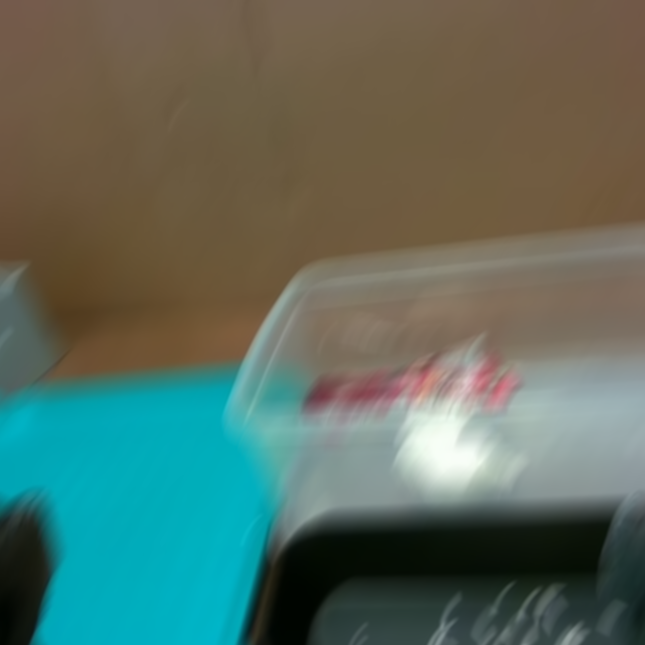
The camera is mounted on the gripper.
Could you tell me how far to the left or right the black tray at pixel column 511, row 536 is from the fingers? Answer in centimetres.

Right 8.7 cm

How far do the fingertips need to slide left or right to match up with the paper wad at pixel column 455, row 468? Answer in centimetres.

Right 5.9 cm

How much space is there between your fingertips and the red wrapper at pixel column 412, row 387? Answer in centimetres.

29.7 cm

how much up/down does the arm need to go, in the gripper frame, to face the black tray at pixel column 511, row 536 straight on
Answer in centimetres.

Down 13.8 cm

